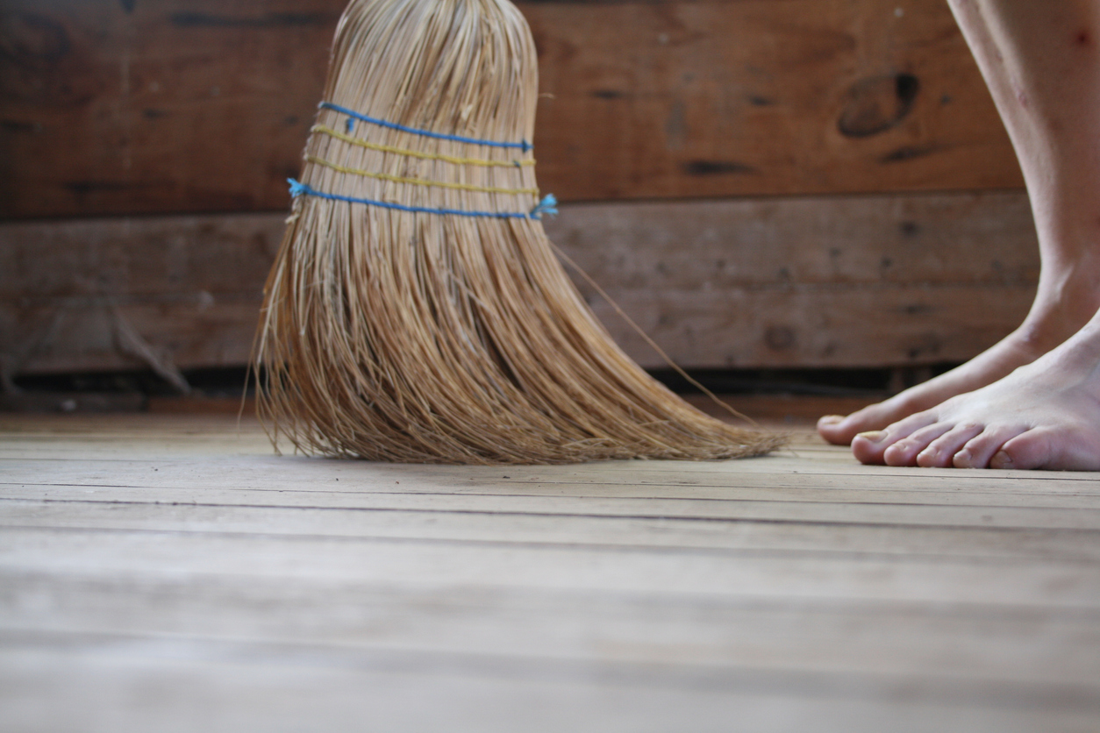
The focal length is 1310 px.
Input: Let me know the length of the yellow string at (423, 181).
1: 14.4 centimeters
2: 28.6 centimeters
Output: 1
Input: Quick question, how long is the blue twine wrap at (532, 213)?
1: 37.6 centimeters
2: 17.4 centimeters
Output: 2
Input: How far is the blue twine wrap at (532, 213) from where the picture was taken?
1: 41.9 centimeters
2: 358.7 centimeters
3: 175.3 centimeters
4: 85.7 centimeters
Output: 4
